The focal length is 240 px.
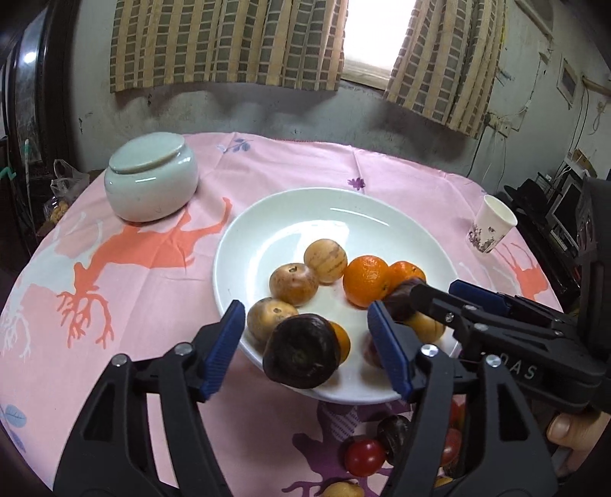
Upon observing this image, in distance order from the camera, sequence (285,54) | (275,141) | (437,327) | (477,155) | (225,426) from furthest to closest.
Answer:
1. (477,155)
2. (285,54)
3. (275,141)
4. (437,327)
5. (225,426)

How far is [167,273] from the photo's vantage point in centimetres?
20.4

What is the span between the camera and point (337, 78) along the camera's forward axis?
684 mm

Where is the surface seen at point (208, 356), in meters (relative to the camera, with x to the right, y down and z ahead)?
(-0.033, 0.039, 0.068)

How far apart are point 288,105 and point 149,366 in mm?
910

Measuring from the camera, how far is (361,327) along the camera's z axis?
0.200 meters

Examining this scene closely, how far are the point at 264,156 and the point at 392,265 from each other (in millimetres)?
289

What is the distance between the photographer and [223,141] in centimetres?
41.0

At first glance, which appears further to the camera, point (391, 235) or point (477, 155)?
point (477, 155)

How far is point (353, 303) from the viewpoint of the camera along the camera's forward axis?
0.711 ft

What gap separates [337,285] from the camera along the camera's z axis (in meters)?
0.227

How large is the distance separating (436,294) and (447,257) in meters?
0.143

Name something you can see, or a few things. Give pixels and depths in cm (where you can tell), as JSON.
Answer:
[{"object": "pale lidded jar", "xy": [151, 187], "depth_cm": 22.0}, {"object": "cherry tomato", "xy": [364, 450]}, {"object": "dark purple fruit", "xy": [301, 351], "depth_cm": 12.0}, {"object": "white plate", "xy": [237, 237], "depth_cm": 22.6}]

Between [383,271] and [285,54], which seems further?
[285,54]

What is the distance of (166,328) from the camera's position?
0.165m

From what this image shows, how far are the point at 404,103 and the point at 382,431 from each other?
890mm

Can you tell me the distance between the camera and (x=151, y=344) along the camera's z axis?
0.498 ft

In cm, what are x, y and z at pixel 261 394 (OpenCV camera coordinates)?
(-3.3, 11.3, 14.7)
